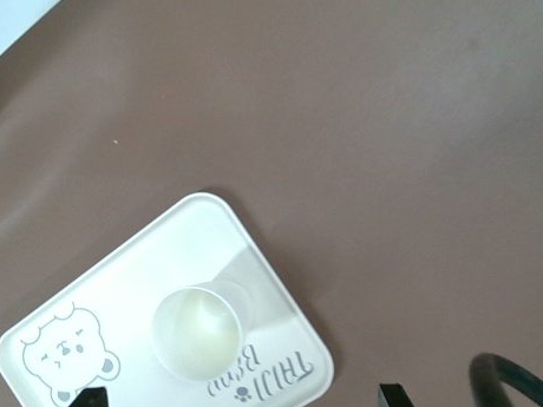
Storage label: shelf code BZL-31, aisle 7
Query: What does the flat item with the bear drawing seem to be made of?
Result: White plastic
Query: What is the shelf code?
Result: BZL-31
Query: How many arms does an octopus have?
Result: Eight arms
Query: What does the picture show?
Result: A white cup sits on a white tray with a bear drawing, on a plain brown surface.
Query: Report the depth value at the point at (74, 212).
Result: Approximately 46.1cm
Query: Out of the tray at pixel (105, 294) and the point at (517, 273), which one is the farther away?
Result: The tray at pixel (105, 294)
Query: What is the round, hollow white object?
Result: Cup
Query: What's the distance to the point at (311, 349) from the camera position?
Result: Approximately 41.7cm
